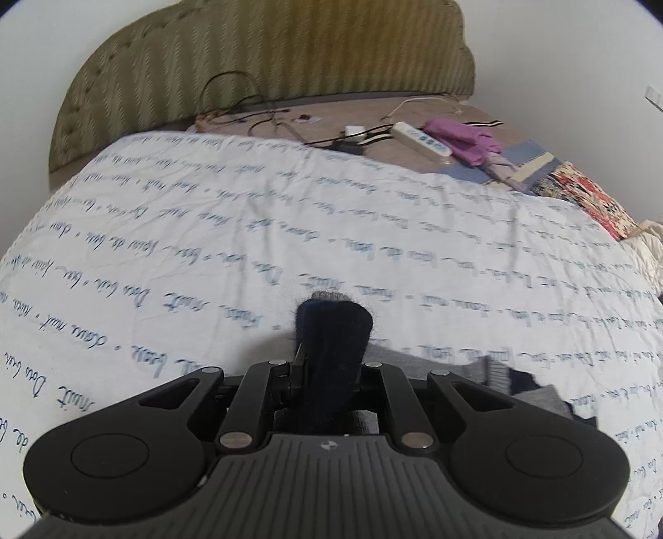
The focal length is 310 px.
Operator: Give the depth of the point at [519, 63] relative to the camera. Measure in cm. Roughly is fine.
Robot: 127 centimetres
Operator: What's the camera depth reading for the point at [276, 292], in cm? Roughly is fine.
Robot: 32 centimetres
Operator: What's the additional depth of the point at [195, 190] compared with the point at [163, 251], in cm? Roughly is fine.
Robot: 8 centimetres
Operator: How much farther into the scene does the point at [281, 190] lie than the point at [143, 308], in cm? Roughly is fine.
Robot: 16 centimetres
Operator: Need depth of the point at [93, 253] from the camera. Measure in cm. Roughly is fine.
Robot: 30 centimetres
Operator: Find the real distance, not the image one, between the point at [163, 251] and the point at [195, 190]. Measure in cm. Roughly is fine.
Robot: 13 centimetres
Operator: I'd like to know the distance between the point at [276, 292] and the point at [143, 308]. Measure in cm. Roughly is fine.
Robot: 14 centimetres
